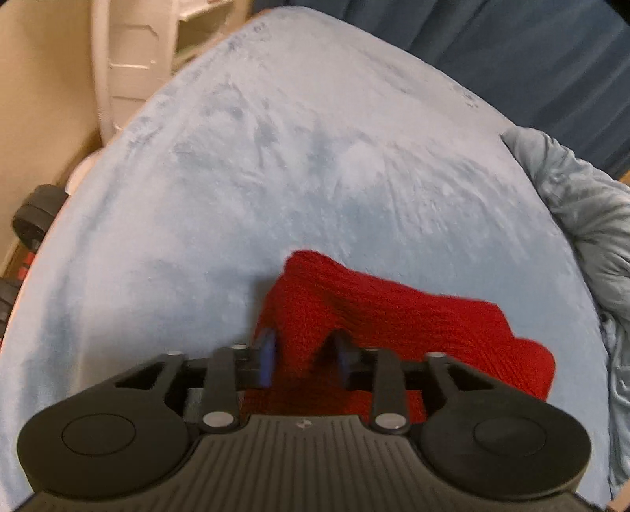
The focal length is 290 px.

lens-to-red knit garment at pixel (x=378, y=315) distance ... 14.4cm.
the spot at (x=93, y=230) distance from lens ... 19.1cm.
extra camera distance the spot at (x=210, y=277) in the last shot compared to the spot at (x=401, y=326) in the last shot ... 6.7cm.
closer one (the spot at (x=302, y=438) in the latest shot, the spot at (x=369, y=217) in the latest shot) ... The spot at (x=302, y=438) in the latest shot.
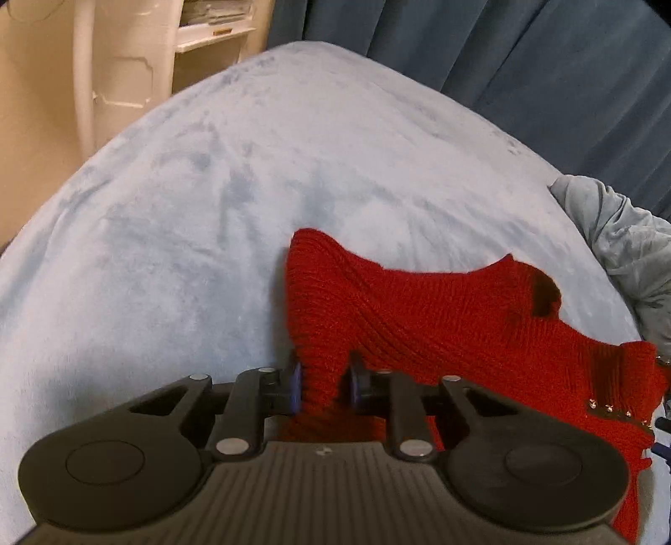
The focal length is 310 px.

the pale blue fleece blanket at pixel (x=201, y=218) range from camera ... 21.3cm.
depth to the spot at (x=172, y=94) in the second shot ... 58.9cm.
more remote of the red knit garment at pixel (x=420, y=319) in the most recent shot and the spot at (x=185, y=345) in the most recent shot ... The red knit garment at pixel (x=420, y=319) in the most recent shot.
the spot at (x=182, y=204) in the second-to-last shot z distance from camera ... 23.1cm.
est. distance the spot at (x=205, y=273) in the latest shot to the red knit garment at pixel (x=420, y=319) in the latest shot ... 13.9cm.
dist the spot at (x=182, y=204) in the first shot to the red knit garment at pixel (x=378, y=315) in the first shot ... 18.3cm.
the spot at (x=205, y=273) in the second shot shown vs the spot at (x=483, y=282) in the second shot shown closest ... The spot at (x=205, y=273) in the second shot shown.
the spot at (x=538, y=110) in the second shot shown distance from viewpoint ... 78.3cm.
